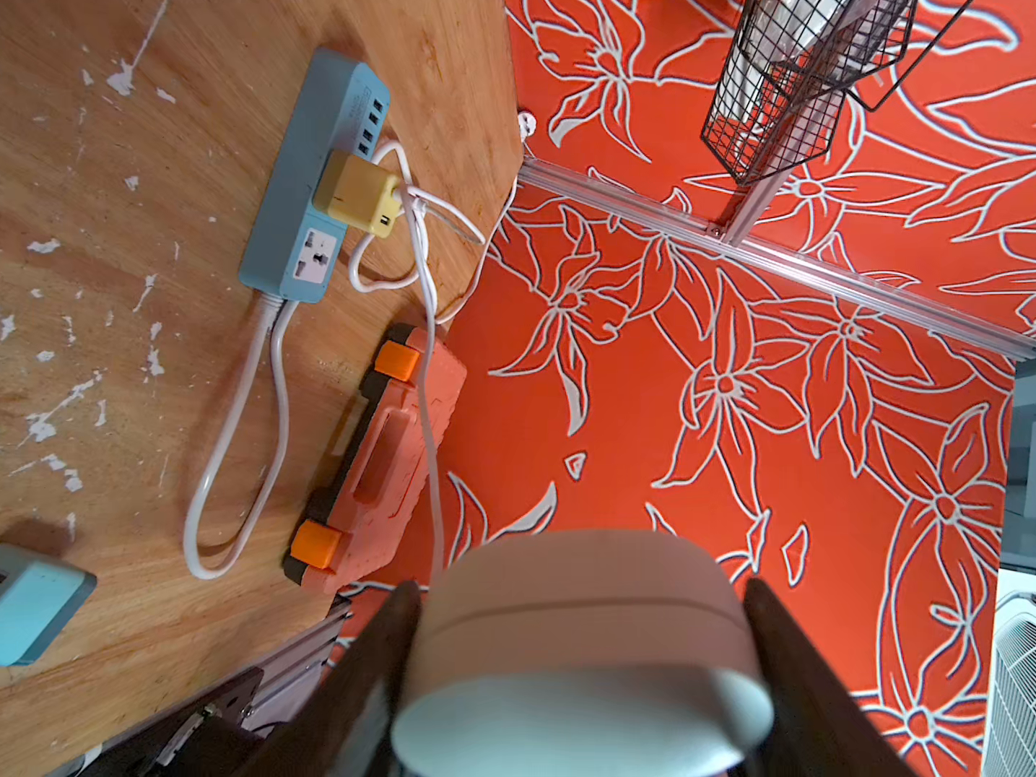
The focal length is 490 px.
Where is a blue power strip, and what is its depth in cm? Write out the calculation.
Position in the image: (342, 101)
Edges: (277, 296), (356, 62)
Size in the image = sqrt((356 - 277)**2 + (296 - 62)**2) = 247 px
Actual size ~ 15.4 cm
Distance = focal length * actual size / size in the image = 490 * 15.4 / 247 = 30.6 cm
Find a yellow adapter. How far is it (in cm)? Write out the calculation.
Position in the image: (357, 191)
Edges: (348, 225), (372, 163)
Size in the image = sqrt((372 - 348)**2 + (225 - 163)**2) = 66 px
Actual size ~ 4.1 cm
Distance = focal length * actual size / size in the image = 490 * 4.1 / 66 = 30.4 cm
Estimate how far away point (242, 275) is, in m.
0.32
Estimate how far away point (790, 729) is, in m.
0.07
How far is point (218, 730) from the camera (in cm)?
42.7
